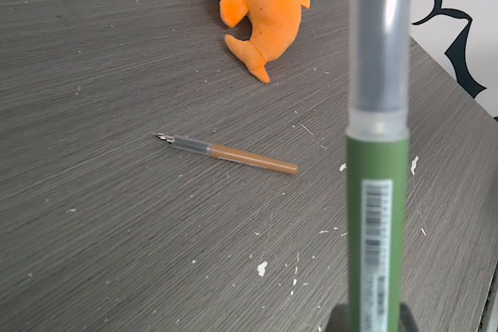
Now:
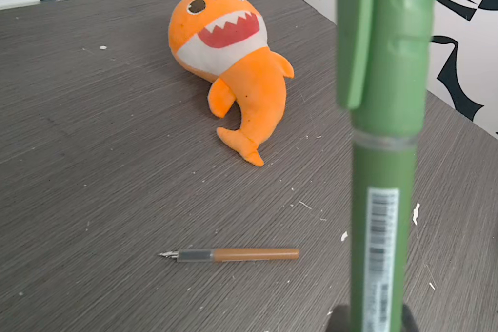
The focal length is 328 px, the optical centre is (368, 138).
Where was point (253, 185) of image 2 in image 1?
[257, 98]
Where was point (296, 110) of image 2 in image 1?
[306, 43]
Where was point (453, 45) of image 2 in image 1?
[467, 21]
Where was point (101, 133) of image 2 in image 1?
[102, 8]
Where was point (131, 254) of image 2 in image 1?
[123, 128]
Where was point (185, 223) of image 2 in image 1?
[183, 114]
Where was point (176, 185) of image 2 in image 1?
[176, 78]
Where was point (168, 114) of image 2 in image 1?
[175, 11]
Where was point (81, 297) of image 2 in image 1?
[64, 155]
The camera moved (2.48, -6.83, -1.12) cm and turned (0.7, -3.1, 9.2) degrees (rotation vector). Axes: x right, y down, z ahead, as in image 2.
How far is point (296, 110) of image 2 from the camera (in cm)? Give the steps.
Same point in image 1: (306, 43)
Lens distortion: small, but non-square pixels can throw off triangulation
Depth by eye ≈ 48.4 cm
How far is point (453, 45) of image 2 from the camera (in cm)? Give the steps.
Same point in image 1: (467, 21)
Lens distortion: small, but non-square pixels can throw off triangulation
Depth by eye ≈ 66.8 cm
